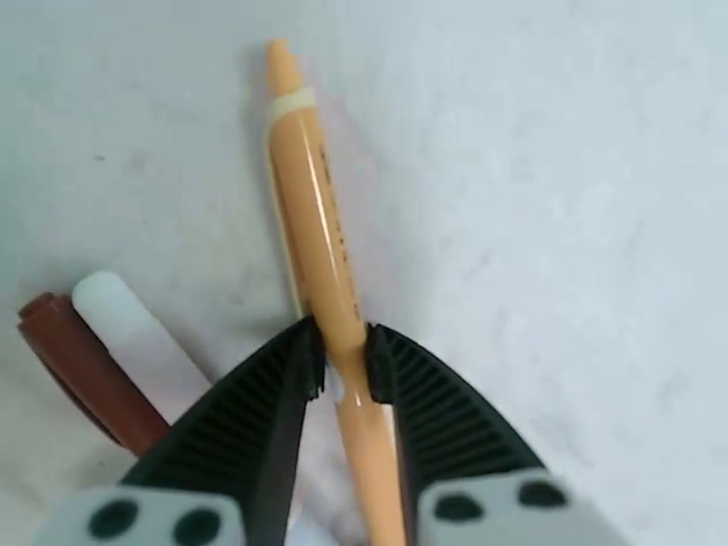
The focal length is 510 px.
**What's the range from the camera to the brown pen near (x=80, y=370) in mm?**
Approx. 127 mm

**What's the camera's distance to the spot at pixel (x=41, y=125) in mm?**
Approx. 121 mm

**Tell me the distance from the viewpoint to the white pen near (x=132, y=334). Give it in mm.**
Approx. 130 mm

